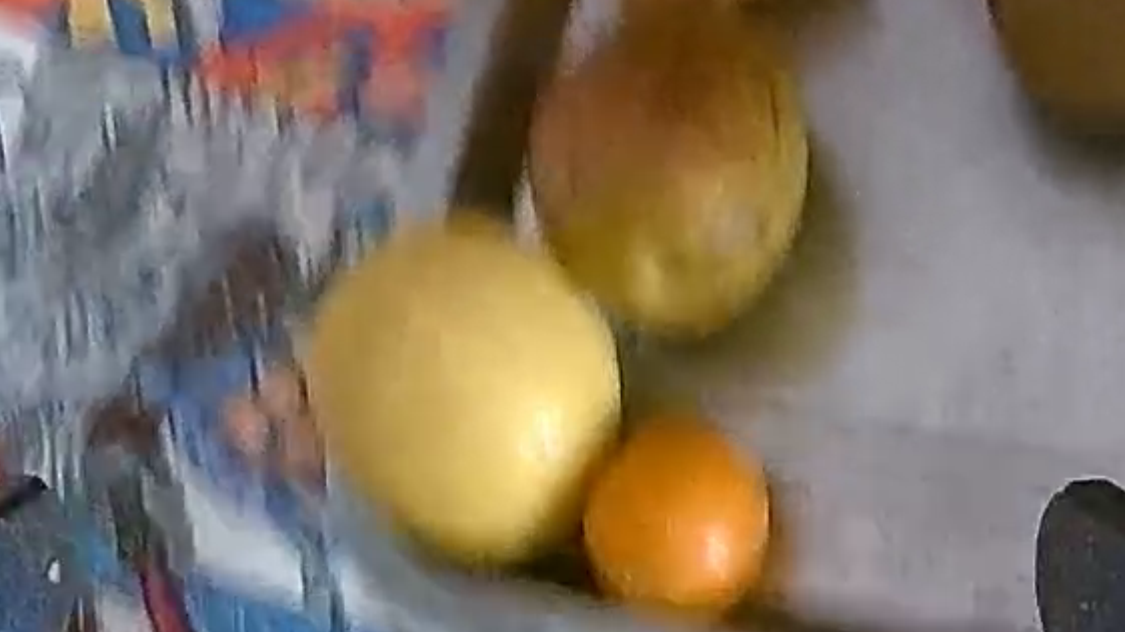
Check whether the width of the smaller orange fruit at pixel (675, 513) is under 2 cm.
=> Nope.
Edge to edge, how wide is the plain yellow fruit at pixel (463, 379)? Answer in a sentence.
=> I'd put it at 5.8 cm.
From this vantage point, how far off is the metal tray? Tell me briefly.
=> 27.8 cm from the camera.
